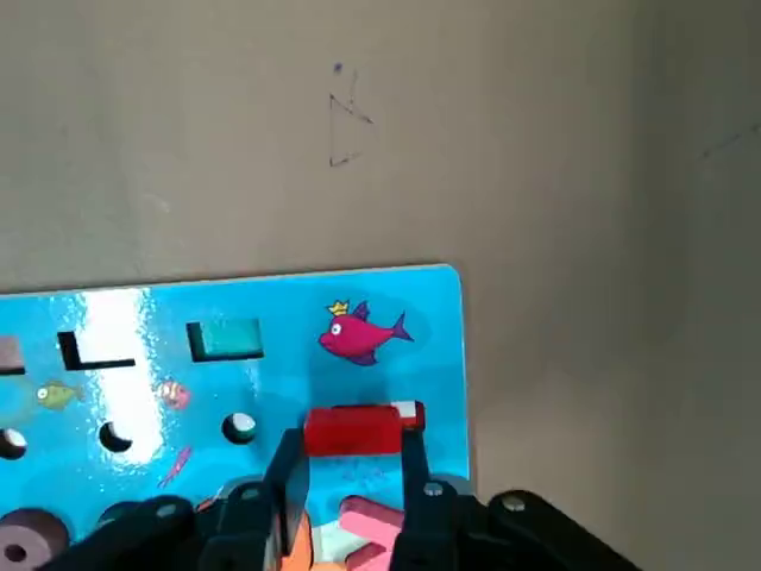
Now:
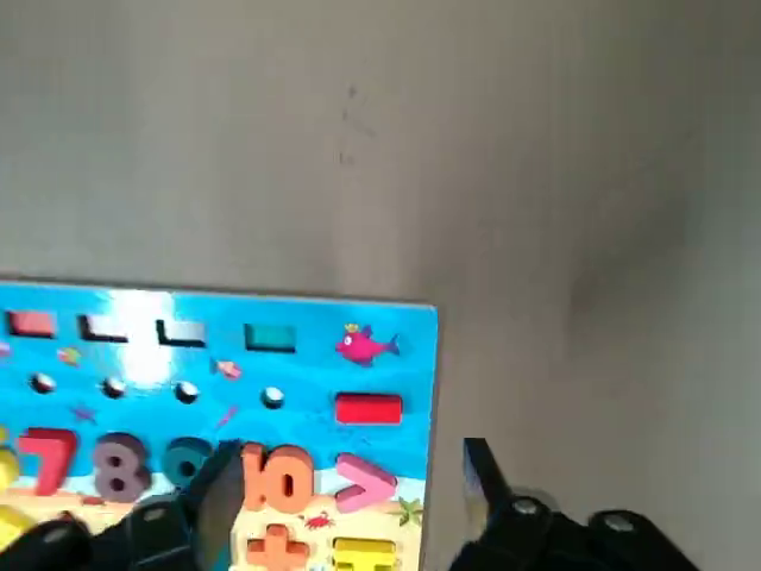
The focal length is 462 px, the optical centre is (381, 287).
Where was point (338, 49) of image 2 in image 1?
[318, 16]
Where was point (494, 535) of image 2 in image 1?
on the gripper
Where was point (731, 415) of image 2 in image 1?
out of view
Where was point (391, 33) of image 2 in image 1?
out of view
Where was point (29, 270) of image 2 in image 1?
out of view
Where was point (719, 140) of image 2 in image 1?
out of view
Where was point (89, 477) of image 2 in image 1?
out of view
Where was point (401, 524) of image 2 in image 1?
out of view
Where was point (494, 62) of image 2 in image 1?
[528, 17]
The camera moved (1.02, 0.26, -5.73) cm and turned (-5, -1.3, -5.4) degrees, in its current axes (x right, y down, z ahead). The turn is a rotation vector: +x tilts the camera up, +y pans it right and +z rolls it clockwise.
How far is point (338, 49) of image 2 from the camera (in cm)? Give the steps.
Same point in image 1: (318, 16)
Lens distortion: small
Corrected for the turn = (318, 16) rotated by (5, 1.3, 5.4) degrees = (354, -45)
Shift in y = -45 − 49 = -94 px
Pixels from centre = -45 − 287 = -332 px
Depth = (focal length × move down − pixels from centre × move ahead) ÷ shift = (462 × 0.26 − (-332) × (-5.73)) ÷ (-94) = (120.12 − 1902.36) ÷ (-94) = -1782.24 ÷ (-94) = 19.0 cm
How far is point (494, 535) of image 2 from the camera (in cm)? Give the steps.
Same point in image 1: it moves with the camera, so can't triangulate
Estimated depth ≈ 8.9 cm
